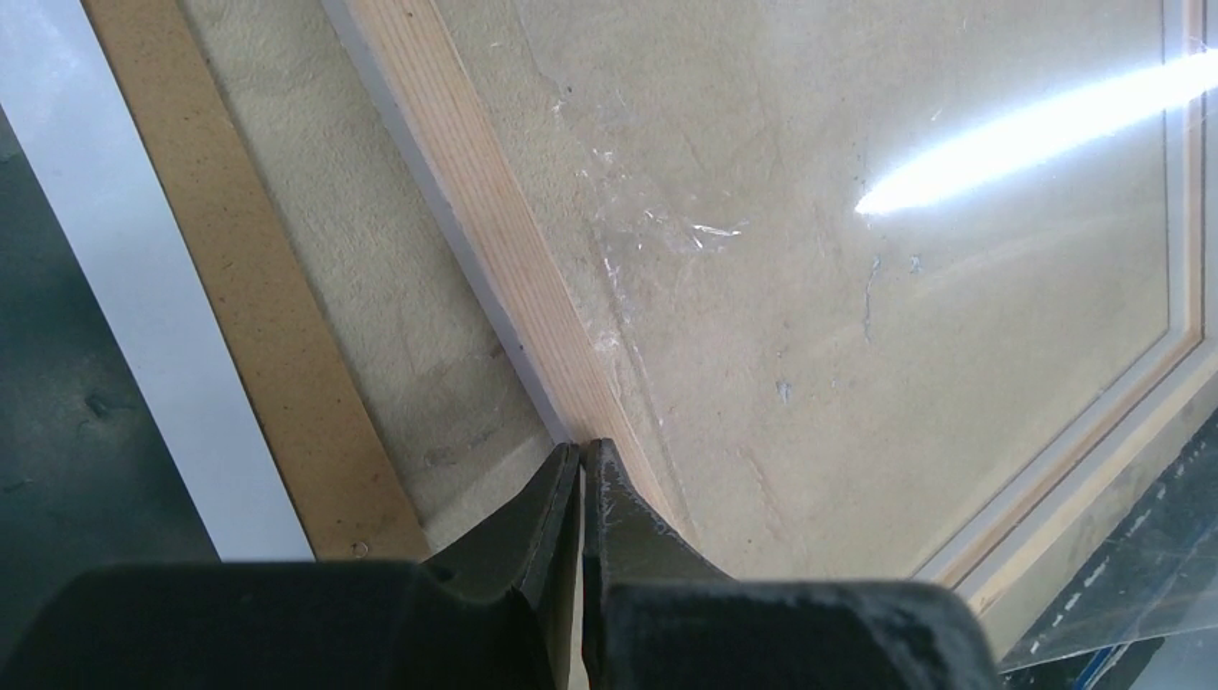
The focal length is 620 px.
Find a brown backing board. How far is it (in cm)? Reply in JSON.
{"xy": [328, 452], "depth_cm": 13.6}
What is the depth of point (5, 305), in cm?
10.6
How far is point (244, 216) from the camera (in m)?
0.12
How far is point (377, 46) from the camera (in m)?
0.12
